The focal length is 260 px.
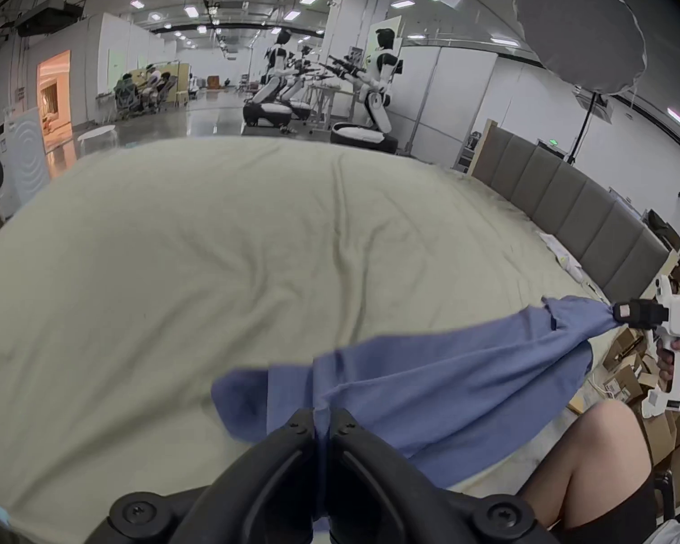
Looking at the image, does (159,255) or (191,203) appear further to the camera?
(191,203)

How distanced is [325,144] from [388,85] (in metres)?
1.906

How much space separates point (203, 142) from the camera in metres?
0.758

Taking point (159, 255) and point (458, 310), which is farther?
point (458, 310)

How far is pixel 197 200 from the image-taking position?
0.415 m

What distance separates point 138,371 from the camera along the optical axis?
0.166 meters

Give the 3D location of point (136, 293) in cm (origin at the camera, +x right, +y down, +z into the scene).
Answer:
(-23.2, 1.8, 23.0)

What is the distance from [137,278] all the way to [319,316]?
0.230m

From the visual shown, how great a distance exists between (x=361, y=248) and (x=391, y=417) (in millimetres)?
283

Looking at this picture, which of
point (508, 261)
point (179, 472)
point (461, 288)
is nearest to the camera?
point (179, 472)

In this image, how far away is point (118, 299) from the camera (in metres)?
0.216

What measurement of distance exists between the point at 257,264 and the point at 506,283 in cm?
45.7

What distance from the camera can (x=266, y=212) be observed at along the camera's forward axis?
16.59 inches

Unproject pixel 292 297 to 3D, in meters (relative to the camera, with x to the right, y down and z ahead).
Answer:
(-0.053, 0.028, 0.280)

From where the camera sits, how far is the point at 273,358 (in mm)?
216

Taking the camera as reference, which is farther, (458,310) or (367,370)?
(458,310)

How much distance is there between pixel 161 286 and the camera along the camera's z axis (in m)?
0.247

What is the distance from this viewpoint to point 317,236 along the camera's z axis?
1.283 feet

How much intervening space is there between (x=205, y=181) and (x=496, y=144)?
4.673ft

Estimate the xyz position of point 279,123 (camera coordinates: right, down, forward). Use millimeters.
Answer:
(-857, -2248, 3375)

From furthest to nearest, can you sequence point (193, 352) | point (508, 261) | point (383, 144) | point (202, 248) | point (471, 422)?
point (383, 144) > point (508, 261) > point (202, 248) > point (193, 352) > point (471, 422)

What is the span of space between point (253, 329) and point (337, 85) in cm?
416.9

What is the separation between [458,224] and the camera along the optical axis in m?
0.609
